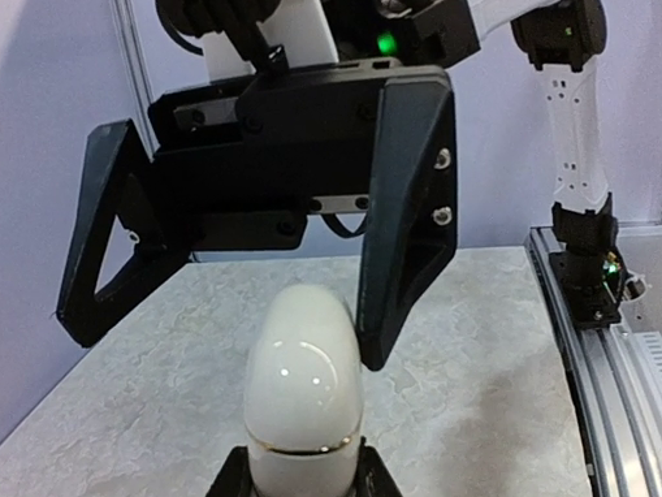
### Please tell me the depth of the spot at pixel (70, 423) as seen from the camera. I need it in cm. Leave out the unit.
49.3

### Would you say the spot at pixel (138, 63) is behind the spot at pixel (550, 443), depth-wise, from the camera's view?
yes

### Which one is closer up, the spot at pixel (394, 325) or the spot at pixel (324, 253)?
spot at pixel (394, 325)

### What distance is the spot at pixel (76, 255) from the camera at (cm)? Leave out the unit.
11.9

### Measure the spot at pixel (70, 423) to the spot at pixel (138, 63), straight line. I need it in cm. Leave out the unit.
69.9

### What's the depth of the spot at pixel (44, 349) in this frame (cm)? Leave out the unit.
58.0

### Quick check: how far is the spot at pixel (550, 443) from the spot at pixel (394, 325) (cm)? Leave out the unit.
37.7

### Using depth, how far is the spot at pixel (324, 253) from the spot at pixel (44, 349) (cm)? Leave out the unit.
54.5

